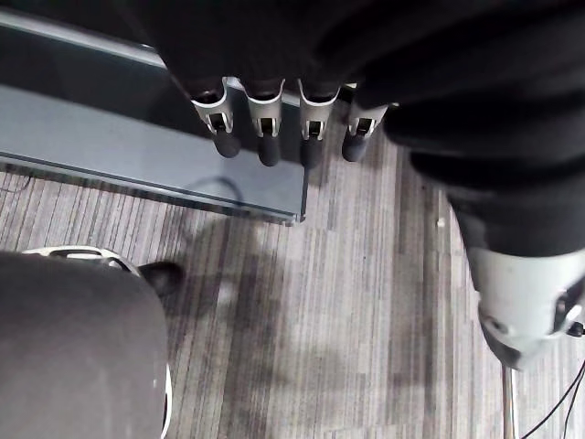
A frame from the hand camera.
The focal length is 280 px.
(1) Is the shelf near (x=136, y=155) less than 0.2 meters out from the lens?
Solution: No
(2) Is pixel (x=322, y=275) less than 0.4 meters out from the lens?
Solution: No
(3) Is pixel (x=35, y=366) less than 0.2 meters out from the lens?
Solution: Yes
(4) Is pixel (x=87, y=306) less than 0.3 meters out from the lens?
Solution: Yes
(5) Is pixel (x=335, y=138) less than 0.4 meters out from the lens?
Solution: No
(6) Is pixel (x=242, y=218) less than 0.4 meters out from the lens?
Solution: No
